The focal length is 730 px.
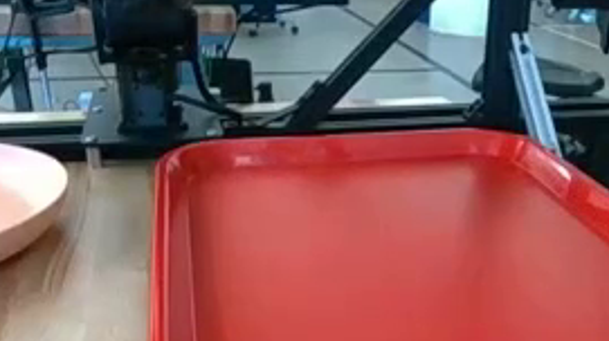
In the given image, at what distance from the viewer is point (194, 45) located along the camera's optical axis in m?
0.722

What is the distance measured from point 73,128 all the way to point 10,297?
1.017 feet

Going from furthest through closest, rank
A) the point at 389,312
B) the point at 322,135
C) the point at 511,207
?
the point at 322,135, the point at 511,207, the point at 389,312

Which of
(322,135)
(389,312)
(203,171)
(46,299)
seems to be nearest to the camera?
(389,312)

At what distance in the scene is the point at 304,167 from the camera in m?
0.692

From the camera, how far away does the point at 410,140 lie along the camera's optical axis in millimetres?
697

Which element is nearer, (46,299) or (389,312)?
(389,312)

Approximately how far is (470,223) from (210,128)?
288 millimetres

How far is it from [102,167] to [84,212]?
0.110 meters

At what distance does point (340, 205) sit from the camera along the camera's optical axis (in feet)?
1.980

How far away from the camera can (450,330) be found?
1.370 feet

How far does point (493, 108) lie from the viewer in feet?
2.490

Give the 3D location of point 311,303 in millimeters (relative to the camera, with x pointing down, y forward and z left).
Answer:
(84, 453, -5)

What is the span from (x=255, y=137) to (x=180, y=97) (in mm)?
78

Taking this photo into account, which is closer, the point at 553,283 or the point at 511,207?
the point at 553,283

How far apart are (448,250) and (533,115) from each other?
237 mm

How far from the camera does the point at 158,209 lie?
55.1 cm

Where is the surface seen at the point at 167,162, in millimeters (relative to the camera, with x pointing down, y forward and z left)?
(-4, 645, 112)

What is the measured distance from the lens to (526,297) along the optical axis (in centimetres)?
45.1

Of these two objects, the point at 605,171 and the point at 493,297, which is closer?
the point at 493,297

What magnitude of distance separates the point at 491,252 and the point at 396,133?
21.2 centimetres

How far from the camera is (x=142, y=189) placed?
25.68 inches

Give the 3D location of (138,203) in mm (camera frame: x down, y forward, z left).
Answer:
(29, 624, 133)
